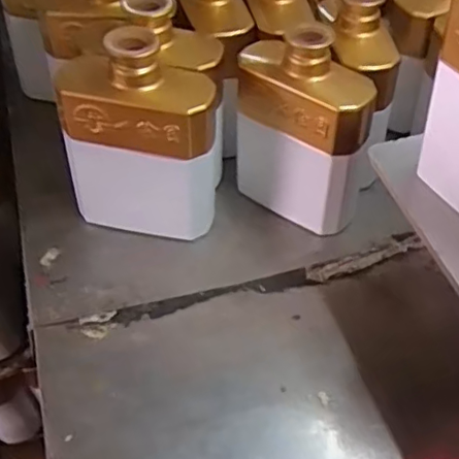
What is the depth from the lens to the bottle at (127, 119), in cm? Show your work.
Edge pixels: (137, 26), (137, 233)
Real span across the view ≈ 16.3 cm
Apparent span = 233 - 26 = 207 px
Focal length ≈ 620 px
Depth = focal length × real span / apparent span = 620 × 16.3 / 207 = 48.8 cm
